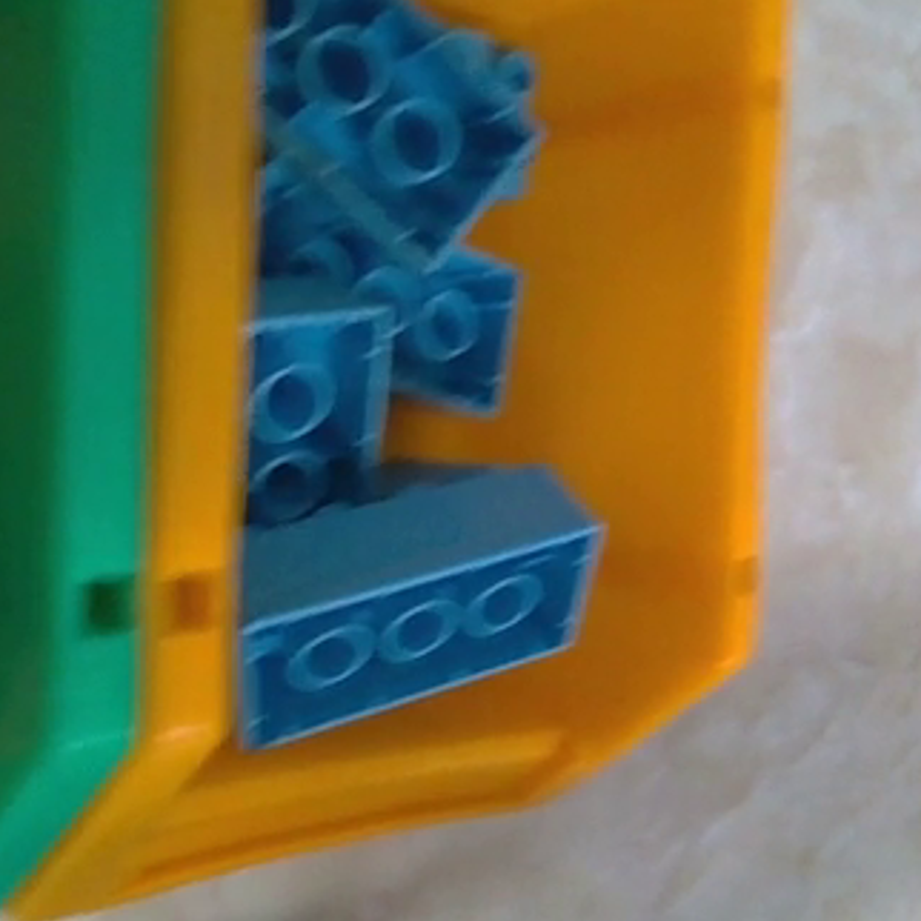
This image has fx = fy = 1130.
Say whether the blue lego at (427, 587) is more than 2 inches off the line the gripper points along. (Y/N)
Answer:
N.
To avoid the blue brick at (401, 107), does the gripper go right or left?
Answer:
Right.
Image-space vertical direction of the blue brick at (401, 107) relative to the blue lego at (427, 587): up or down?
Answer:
Up.
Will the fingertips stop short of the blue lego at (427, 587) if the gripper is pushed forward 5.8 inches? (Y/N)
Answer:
N.
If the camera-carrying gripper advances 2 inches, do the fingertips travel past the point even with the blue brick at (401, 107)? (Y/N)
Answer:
N.
